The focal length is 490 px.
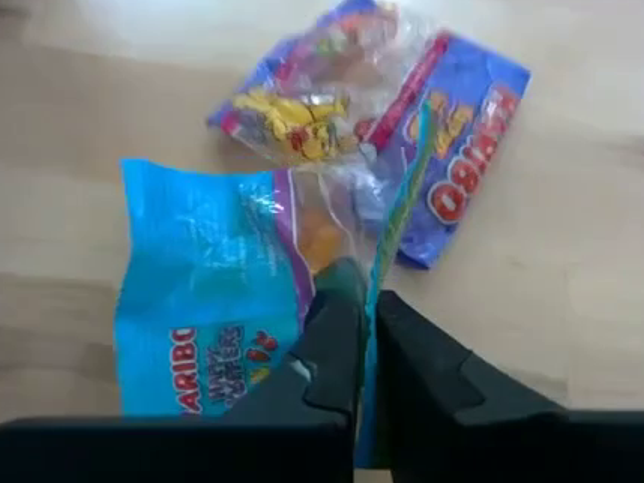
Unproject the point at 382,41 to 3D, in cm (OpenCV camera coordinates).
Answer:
(1.8, -6.0, 14.6)

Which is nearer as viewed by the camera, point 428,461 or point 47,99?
point 428,461

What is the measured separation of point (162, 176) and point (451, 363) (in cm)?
8.4

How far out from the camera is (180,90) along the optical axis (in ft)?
0.502

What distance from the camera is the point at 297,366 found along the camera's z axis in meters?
0.071

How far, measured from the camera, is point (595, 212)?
13.7cm

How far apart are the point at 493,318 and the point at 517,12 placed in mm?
102

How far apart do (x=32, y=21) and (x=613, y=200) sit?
193 mm

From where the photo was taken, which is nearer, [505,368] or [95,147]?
[505,368]

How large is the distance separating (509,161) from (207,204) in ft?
0.285

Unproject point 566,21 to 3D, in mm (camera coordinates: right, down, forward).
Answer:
(80, -72, 157)

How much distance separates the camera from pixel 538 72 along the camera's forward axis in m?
0.152

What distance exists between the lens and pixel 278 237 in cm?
11.9

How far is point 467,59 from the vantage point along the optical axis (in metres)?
0.144

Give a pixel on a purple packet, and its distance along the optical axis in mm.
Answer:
[458,132], 136 mm

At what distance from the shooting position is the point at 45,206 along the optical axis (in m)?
0.143

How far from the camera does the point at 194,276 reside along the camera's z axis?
0.117 meters

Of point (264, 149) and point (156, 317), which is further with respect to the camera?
point (264, 149)
